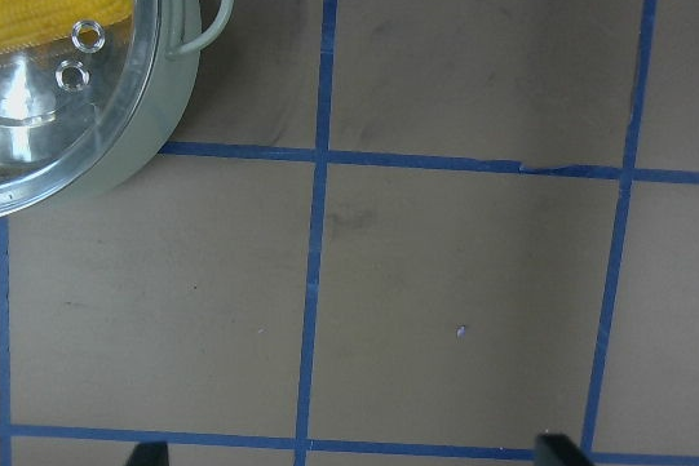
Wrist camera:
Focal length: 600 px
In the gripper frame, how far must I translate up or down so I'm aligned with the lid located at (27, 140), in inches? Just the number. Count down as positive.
-3.8
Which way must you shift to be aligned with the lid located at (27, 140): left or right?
left
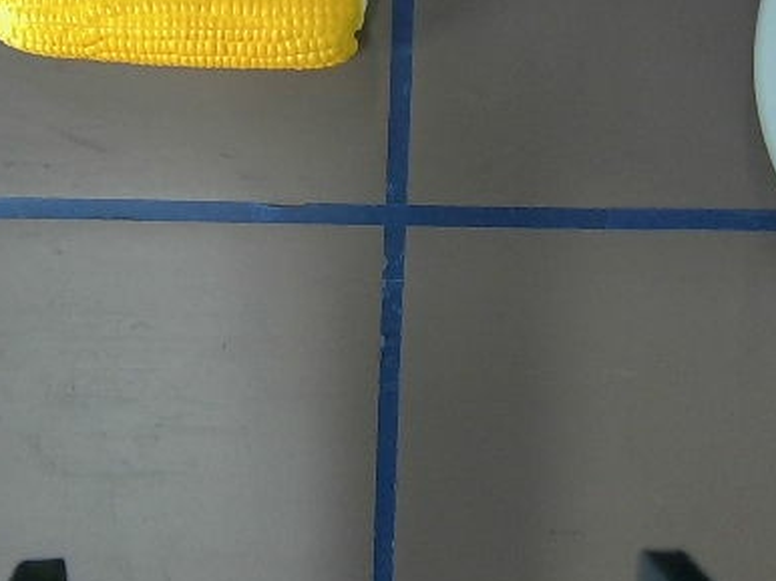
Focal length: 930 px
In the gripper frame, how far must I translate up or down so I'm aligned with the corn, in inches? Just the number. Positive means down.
-5.1
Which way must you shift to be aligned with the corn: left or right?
left
